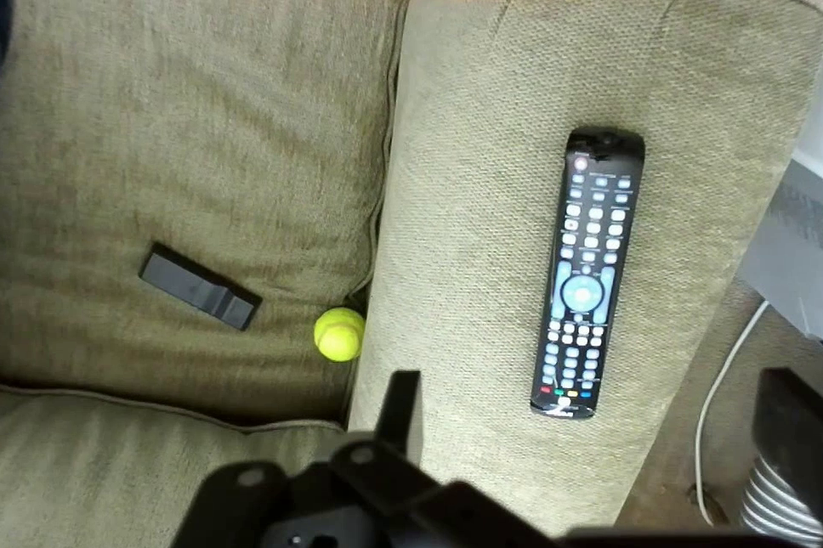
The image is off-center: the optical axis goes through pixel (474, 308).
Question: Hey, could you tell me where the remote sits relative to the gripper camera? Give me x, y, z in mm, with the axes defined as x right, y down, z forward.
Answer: (80, -97, 383)

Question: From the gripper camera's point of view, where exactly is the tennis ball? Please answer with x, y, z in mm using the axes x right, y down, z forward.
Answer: (-160, 18, 747)

